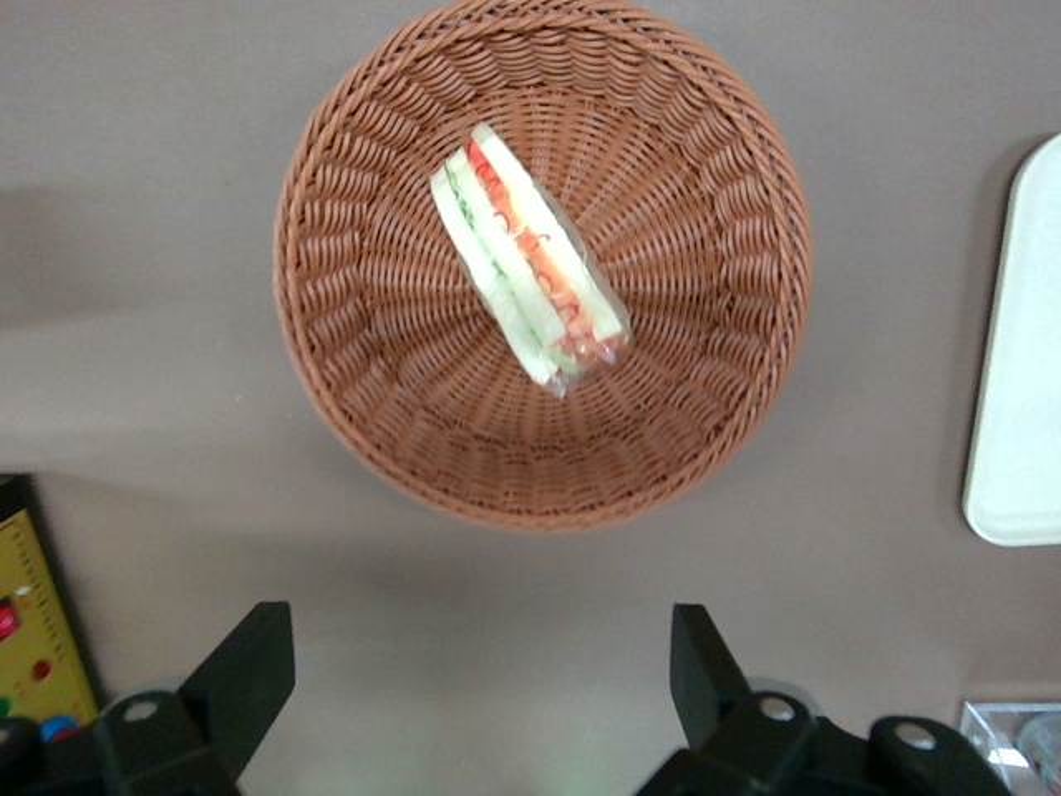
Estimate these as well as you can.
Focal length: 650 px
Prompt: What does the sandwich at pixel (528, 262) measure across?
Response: 5.3 centimeters

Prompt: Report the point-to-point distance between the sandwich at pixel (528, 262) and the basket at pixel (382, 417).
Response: 15.6 centimeters

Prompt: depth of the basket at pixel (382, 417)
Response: 40.1 centimeters

